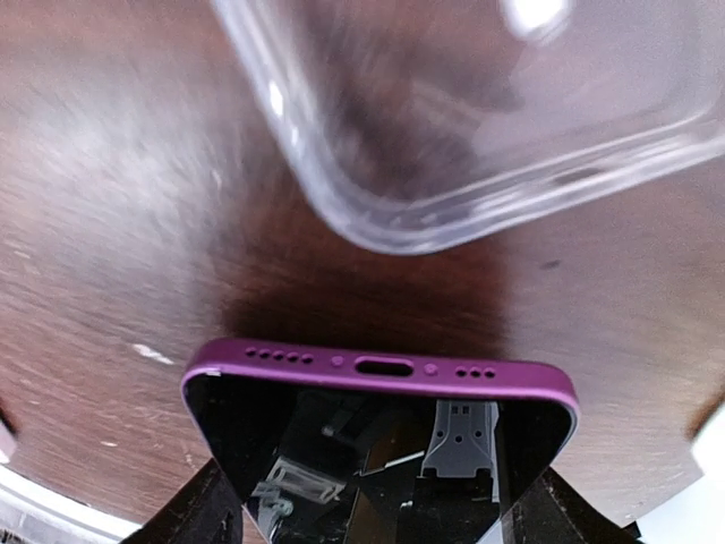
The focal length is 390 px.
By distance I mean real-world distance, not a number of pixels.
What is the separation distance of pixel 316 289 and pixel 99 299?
0.155 feet

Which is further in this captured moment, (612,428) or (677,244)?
(612,428)

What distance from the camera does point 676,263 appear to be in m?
0.069

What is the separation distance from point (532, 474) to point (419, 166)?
66 mm

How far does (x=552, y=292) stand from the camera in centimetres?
7.1

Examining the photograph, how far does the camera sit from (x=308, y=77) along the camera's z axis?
0.152 feet

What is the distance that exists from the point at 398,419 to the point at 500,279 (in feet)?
0.102

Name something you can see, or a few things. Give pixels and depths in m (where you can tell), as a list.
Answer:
- purple-edged phone [380,385]: 0.056 m
- clear phone case [487,113]

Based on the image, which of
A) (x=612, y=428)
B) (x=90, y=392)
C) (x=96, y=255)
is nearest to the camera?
(x=96, y=255)

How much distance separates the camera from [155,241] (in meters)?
0.060

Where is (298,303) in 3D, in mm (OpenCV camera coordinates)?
(-13, 6, 69)

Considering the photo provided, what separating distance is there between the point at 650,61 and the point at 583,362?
0.234 feet

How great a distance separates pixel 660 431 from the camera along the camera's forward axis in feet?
0.403

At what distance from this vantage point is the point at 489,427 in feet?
0.198

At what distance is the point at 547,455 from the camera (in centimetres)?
6.4

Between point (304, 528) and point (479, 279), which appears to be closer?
point (479, 279)

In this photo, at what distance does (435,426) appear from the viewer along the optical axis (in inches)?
2.39

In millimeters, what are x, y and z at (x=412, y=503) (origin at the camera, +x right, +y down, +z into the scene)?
(10, 53, 76)
